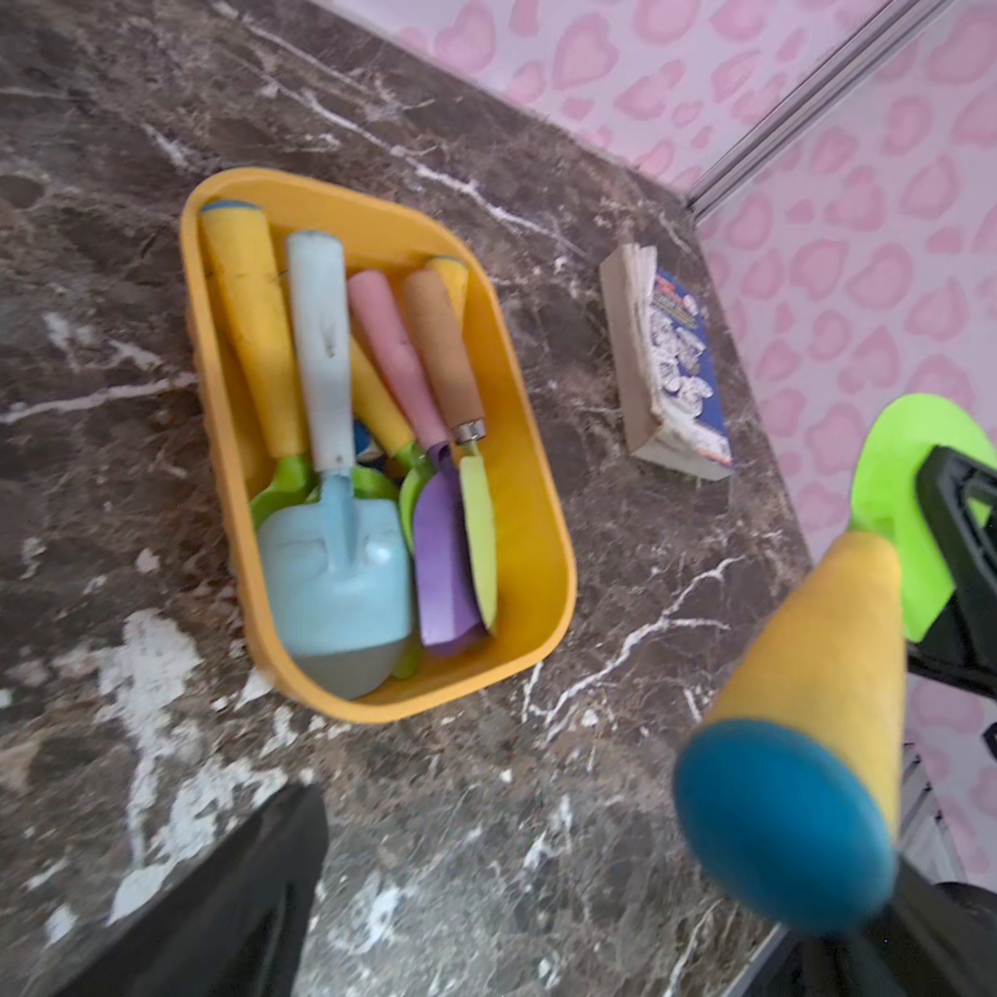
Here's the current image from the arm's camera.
**The gripper should point straight at the storage box at column 392, row 237. How far must it move in each in-plane direction?
A: right 9 cm and up 7 cm B: left 9 cm and down 7 cm C: left 9 cm and up 7 cm D: right 9 cm and down 7 cm**
C

**Tell me whether the yellow handle at column 375, row 406 is left or right of the end effector.
A: right B: left**
B

**what's the forward distance to the shovel at column 448, row 604 from the fingertips along the tool axis
A: 9 cm B: 16 cm**
B

**How far does the TCP still need to travel forward to reach the level of the yellow handle at column 375, row 406?
A: 9 cm B: 14 cm C: 22 cm D: 6 cm**
C

**need to line the fingers up with the shovel at column 448, row 604, which way, left or right?
A: left B: right**
A

